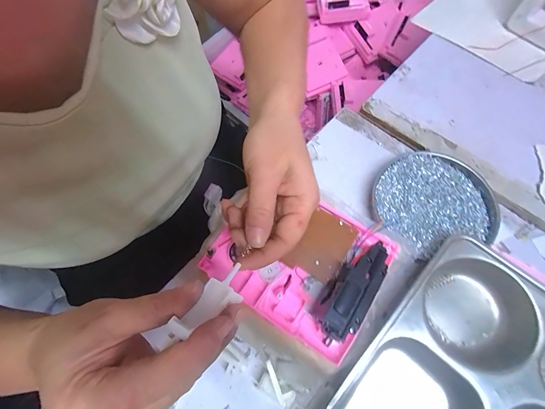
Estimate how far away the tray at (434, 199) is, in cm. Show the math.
Endpoints: (370, 205), (498, 205)
Physical size ≈ 15.3 cm
Size in the image = 498 - 370 = 128 px
Focal length ≈ 270 px
Depth = focal length × physical size / size in the image = 270 × 15.3 / 128 = 32.3 cm
